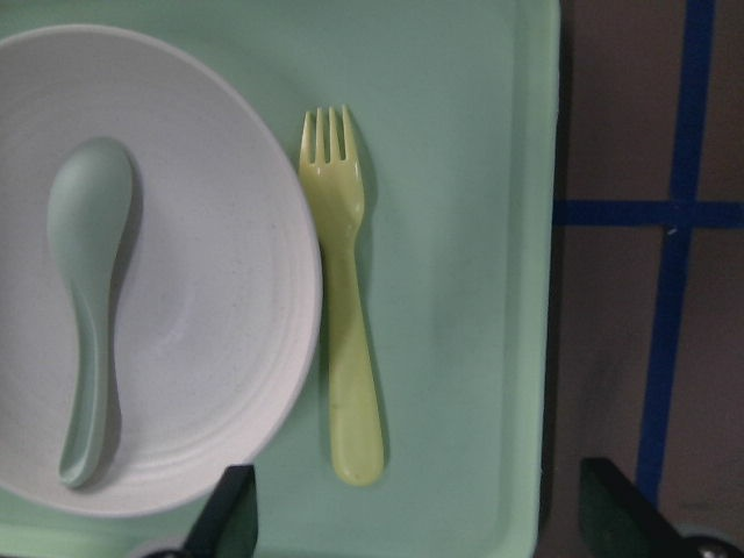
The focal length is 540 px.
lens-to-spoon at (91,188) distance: 8.6 inches
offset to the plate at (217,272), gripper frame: Left: 3.1 inches, up: 2.1 inches and forward: 2.7 inches
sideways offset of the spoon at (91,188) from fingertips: Left: 5.0 inches
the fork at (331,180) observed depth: 8.3 inches
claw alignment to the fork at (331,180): Left: 1.2 inches and up: 3.6 inches
